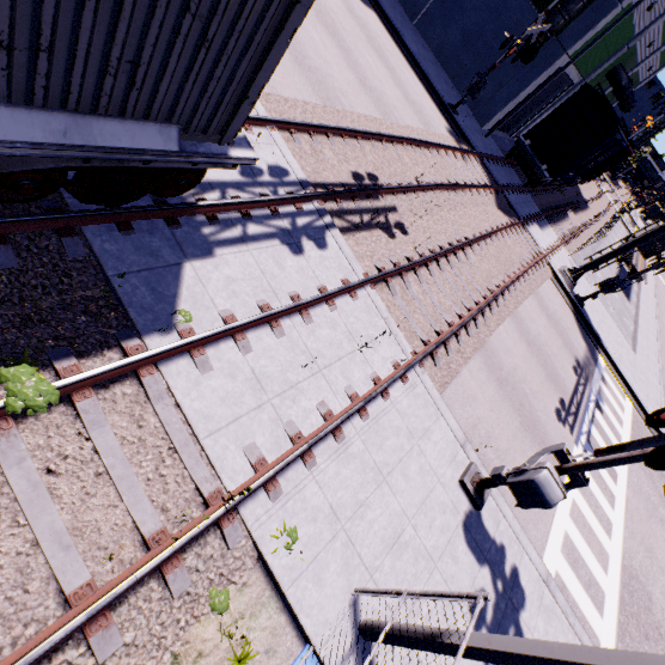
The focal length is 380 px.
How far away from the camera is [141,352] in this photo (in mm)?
4734

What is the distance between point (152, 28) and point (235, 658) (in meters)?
6.34

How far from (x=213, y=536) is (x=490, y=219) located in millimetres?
17151

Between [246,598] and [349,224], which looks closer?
[246,598]

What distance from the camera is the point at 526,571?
7882 mm

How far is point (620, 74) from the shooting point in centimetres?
2870

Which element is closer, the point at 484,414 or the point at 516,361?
the point at 484,414

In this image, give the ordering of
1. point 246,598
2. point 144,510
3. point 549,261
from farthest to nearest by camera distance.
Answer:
point 549,261 → point 246,598 → point 144,510

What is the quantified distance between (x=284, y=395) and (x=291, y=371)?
467 millimetres

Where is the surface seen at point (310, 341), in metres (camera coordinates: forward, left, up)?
(6.83, 0.41, -0.17)

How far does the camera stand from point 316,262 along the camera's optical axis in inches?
313

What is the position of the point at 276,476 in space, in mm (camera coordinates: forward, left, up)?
(5248, 788, -2017)

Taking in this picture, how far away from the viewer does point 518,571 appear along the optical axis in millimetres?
7711

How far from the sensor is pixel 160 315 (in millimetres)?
5209

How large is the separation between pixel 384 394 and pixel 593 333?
17.6 m

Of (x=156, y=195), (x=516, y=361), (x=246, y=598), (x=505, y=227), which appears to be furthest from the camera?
(x=505, y=227)

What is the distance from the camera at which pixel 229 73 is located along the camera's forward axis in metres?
4.40

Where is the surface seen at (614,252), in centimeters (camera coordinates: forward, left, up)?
(1924, -1355, 381)

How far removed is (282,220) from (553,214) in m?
25.2

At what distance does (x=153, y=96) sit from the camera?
13.4ft

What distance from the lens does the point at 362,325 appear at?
801cm

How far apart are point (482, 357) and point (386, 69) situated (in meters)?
14.4

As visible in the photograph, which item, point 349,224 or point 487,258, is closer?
point 349,224
